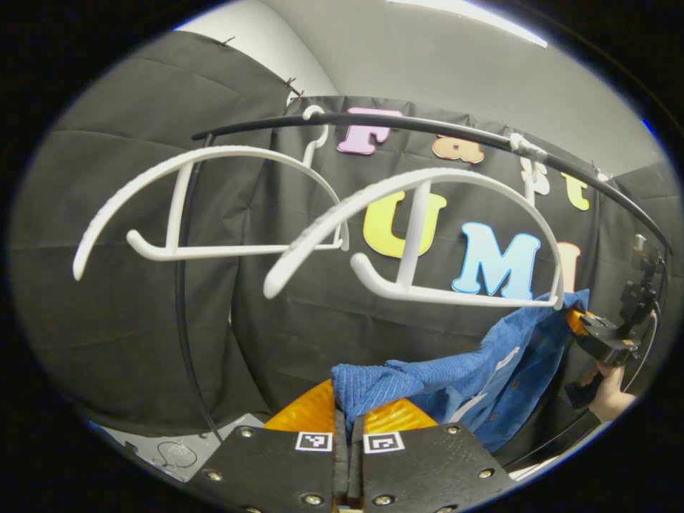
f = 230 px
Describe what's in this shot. A gripper holds one end of a blue cloth item, with white hangers on a black rack and colourful letters on a dark curtain behind.
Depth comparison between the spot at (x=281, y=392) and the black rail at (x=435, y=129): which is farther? spot at (x=281, y=392)
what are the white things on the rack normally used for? Hanging up clothes.
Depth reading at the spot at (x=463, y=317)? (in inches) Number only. 28.4
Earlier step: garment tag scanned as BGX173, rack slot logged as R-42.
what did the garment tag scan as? The garment tag scanned as BGX173.
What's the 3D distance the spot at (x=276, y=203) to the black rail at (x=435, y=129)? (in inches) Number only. 35.8
